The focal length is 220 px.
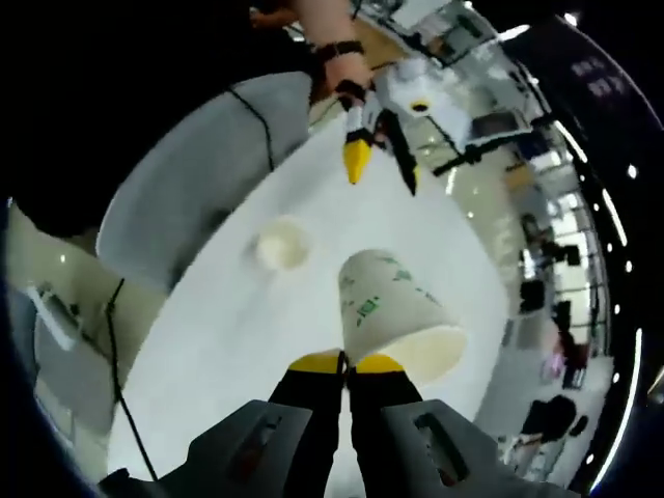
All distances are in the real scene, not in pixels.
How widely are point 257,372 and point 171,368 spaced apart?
0.15m

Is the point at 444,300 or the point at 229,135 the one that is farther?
the point at 444,300

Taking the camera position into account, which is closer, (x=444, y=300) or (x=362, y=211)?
(x=362, y=211)

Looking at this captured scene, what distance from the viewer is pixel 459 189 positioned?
2596 mm

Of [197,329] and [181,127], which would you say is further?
[197,329]

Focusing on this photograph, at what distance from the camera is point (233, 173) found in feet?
1.07

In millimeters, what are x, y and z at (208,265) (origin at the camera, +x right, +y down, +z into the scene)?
(-215, 19, 302)

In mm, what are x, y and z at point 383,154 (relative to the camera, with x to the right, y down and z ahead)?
(111, -277, 568)

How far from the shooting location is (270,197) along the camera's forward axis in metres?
0.38

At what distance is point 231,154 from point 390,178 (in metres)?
0.41

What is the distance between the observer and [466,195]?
2.69m

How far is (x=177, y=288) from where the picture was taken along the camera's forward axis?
0.27m

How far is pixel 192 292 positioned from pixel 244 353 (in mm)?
129

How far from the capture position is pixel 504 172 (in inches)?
163.00

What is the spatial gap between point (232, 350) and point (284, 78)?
454 mm

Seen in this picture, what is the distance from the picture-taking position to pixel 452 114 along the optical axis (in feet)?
1.98

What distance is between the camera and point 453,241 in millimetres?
675

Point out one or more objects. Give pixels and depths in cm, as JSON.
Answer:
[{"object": "table", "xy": [208, 342], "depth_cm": 27.8}, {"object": "cup", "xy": [400, 311], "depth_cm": 8.9}]
